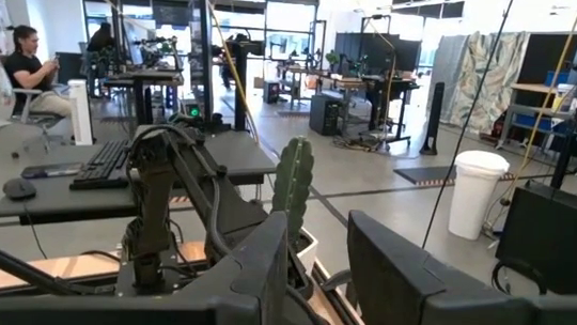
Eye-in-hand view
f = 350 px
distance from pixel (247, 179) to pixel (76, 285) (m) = 0.53
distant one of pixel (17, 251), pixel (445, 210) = pixel (445, 210)
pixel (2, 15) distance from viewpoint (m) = 4.65
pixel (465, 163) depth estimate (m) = 2.70
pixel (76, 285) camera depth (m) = 0.69
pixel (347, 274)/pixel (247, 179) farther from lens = pixel (247, 179)
